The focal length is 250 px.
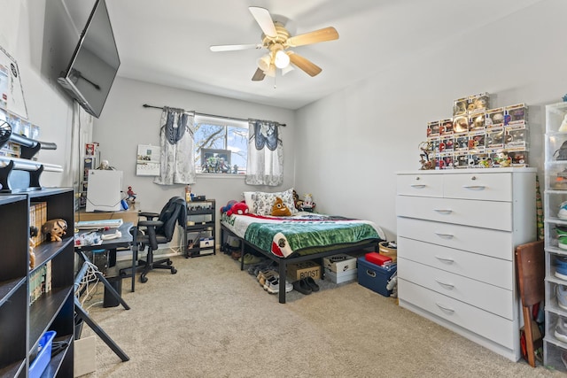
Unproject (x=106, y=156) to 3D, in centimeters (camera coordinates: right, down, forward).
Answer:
(-245, -45, 350)

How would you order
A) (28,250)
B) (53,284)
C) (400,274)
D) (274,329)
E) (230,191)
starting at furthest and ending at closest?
1. (230,191)
2. (400,274)
3. (274,329)
4. (53,284)
5. (28,250)

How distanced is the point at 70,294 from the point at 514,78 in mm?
3496

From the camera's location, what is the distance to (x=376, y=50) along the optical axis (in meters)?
2.74

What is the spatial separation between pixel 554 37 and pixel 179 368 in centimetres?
354

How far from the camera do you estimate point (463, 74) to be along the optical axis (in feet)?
8.07

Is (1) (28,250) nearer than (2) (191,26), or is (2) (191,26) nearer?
(1) (28,250)

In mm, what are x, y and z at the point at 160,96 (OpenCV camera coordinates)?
(-1850, -1389, 3816)

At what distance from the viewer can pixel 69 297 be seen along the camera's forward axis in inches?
52.4

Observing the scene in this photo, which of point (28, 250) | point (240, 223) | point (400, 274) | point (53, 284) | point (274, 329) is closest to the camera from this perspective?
point (28, 250)

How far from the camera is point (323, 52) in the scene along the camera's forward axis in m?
2.79

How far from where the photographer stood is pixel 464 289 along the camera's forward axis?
1879 mm

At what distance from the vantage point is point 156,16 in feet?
7.30

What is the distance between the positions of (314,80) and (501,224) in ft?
9.02

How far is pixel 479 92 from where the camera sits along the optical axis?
234 centimetres

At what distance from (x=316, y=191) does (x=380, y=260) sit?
1.99 meters

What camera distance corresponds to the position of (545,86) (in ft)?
6.49

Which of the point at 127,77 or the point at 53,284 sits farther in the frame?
the point at 127,77

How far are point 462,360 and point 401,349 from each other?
0.36 meters

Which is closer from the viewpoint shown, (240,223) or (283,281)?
(283,281)

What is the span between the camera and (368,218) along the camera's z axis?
11.3 feet

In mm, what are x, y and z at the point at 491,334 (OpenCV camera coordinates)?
(1414, 989, 1723)

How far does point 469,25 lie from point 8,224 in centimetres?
338
